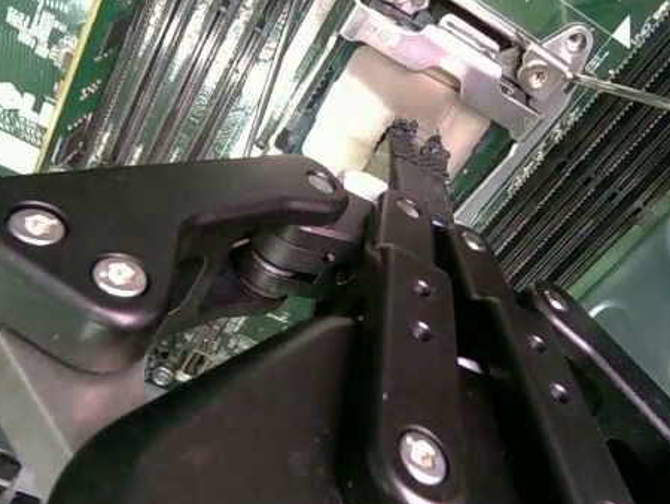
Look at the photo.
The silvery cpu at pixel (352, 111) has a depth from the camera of 16 centimeters.
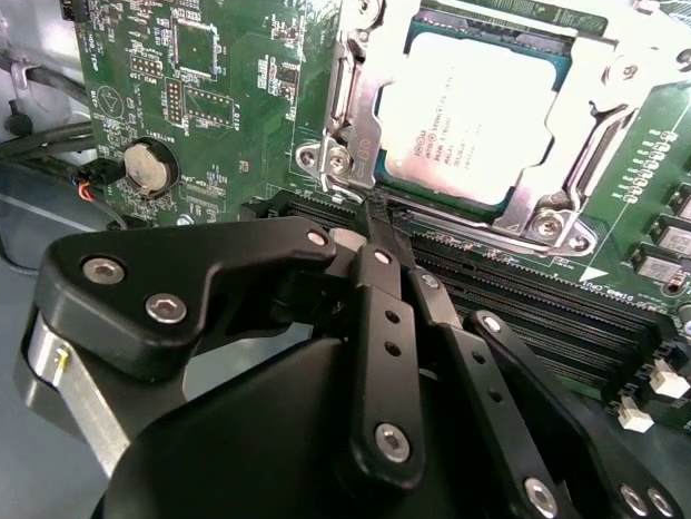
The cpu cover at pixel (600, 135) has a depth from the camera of 12 centimeters.
